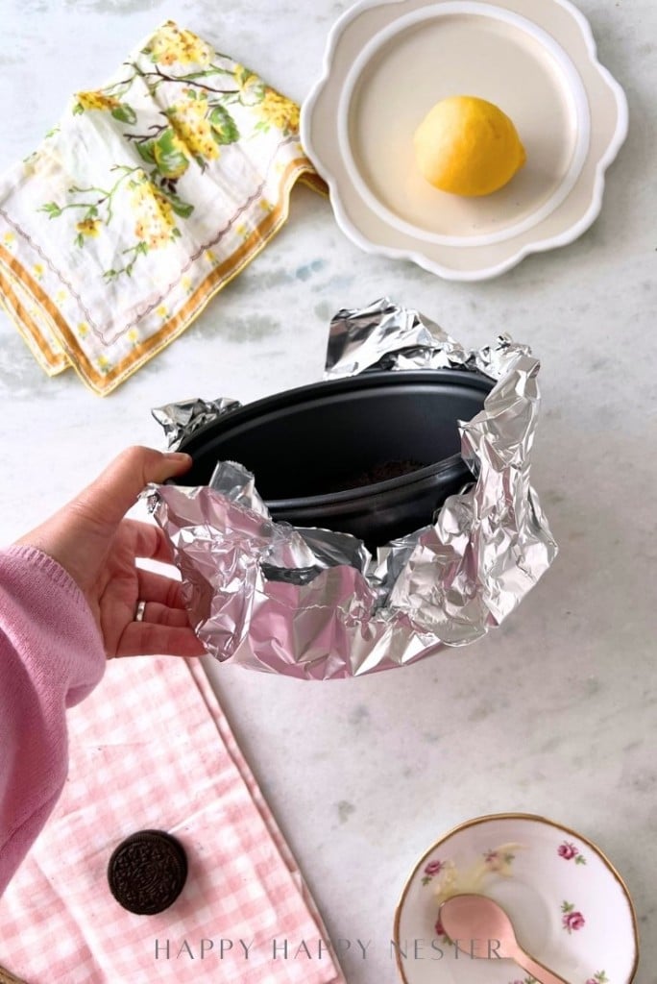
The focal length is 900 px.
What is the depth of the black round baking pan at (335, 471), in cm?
64.6
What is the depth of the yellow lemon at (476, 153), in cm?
74.1
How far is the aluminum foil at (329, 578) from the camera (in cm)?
56.5
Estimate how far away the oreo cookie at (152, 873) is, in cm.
70.0
